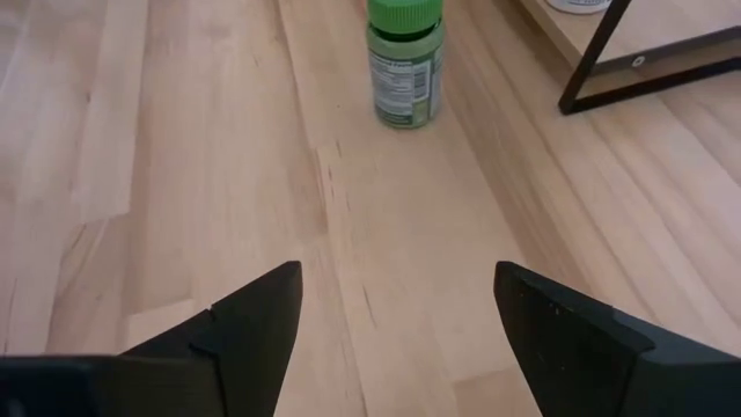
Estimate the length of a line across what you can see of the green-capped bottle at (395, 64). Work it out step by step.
True size ≈ 4.6 cm
Endpoints: (369, 64), (441, 64)
Size in the image = 441 - 369 = 72 px
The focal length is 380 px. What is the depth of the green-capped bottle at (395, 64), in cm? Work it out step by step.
Distance = focal length · true size / size in the image = 380 · 4.6 / 72 = 24.3 cm
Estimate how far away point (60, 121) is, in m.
0.325
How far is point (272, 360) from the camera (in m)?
0.082
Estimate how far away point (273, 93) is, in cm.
31.6
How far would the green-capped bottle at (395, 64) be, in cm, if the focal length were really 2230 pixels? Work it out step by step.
Distance = focal length · true size / size in the image = 2230 · 4.6 / 72 = 142.5 cm
